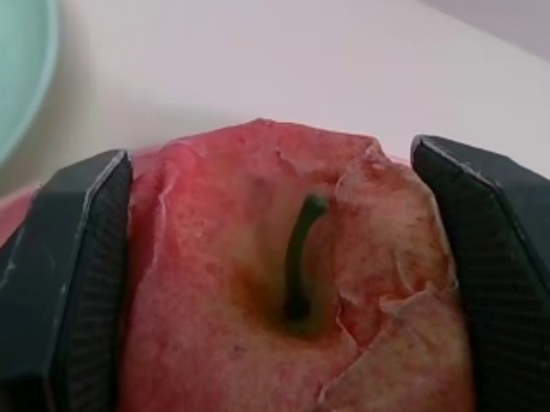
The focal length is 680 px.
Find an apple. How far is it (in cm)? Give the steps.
Location: (297, 407)
Edges: (125, 332), (464, 332)
Span in the image = 464 - 125 = 339 px
Real span ~ 3.8 cm
Distance from the camera = focal length * real span / span in the image = 680 * 3.8 / 339 = 7.6 cm
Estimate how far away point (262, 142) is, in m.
0.103
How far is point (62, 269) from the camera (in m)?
0.067
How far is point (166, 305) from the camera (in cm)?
7.9
